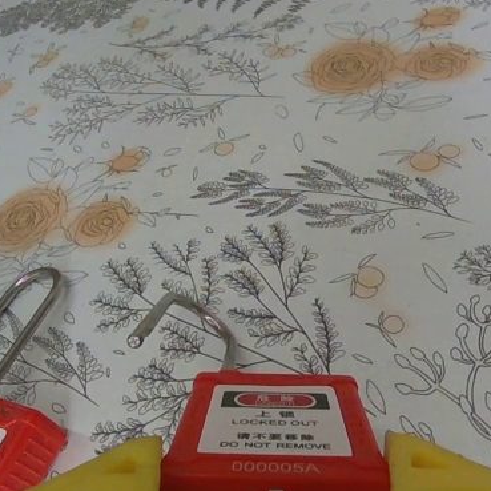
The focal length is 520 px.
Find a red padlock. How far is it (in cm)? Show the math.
Position in the image: (280, 441)
Endpoints: (166, 454), (369, 423)
Apparent size = √((369 − 166)² + (454 − 423)²) = 205 px
Real size ≈ 3.6 cm
Distance = focal length × real size / apparent size = 520 × 3.6 / 205 = 9.1 cm
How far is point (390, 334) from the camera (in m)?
0.17
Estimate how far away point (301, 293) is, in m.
0.18
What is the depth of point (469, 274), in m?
0.17
